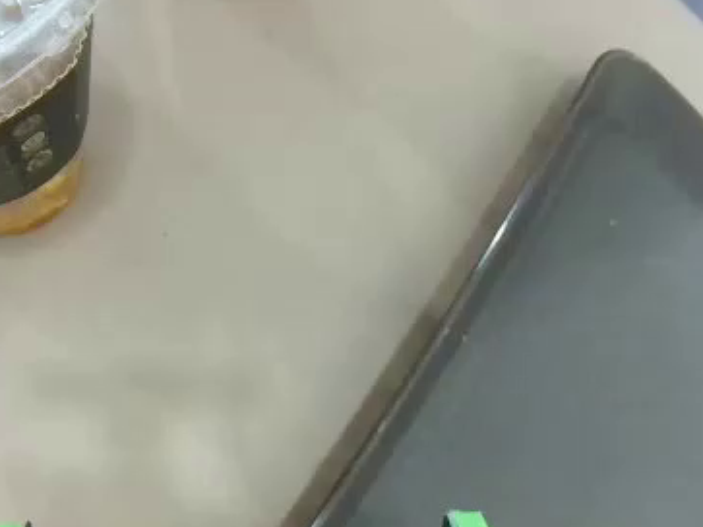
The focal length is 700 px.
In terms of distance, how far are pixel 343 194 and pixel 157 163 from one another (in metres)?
0.074

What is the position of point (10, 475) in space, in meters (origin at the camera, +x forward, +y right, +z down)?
(0.216, -0.118, 0.072)

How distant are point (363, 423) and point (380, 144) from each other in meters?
0.113

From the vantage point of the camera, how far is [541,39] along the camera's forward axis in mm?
330

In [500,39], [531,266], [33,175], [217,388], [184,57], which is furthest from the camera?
[500,39]

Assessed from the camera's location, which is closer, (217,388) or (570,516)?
(217,388)

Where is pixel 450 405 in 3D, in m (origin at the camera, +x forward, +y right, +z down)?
(0.267, 0.039, 0.055)

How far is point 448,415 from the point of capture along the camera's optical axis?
0.871 feet

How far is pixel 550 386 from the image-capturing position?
0.283 meters

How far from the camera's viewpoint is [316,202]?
10.78 inches

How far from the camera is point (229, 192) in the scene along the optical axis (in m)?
0.264

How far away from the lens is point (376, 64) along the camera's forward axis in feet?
0.973

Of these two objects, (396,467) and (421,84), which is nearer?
(396,467)

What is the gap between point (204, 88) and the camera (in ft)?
0.887

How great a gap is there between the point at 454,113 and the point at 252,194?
9.9 cm

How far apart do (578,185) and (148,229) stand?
189mm

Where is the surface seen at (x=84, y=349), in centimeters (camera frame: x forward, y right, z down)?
(23.4, -9.4, 3.0)

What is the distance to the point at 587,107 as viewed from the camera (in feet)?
0.994

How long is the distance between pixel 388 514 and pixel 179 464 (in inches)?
3.13

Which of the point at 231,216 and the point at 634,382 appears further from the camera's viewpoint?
the point at 634,382

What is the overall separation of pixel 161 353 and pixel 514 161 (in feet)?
0.566

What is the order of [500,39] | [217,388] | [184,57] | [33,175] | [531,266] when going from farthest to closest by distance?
[500,39]
[531,266]
[184,57]
[217,388]
[33,175]

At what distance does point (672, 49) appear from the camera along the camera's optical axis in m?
0.361
